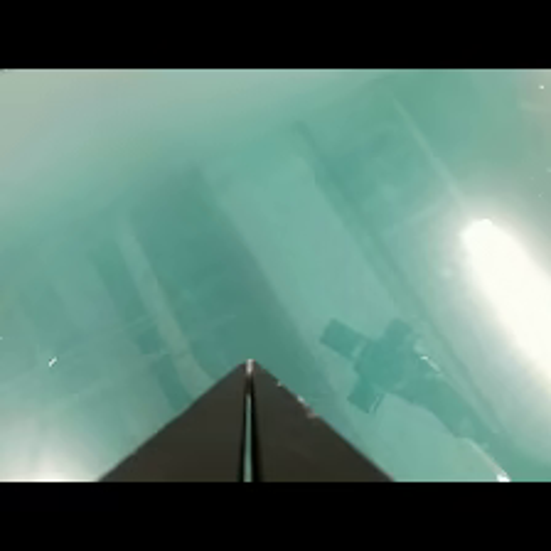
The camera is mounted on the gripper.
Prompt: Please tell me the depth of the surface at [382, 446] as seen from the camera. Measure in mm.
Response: 466mm

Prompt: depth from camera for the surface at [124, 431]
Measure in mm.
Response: 446mm

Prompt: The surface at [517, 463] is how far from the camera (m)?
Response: 0.476m

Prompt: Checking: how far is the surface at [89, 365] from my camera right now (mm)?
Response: 459mm

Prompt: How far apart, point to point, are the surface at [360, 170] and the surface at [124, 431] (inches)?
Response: 12.3in

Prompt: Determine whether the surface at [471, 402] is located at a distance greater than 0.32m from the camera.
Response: yep

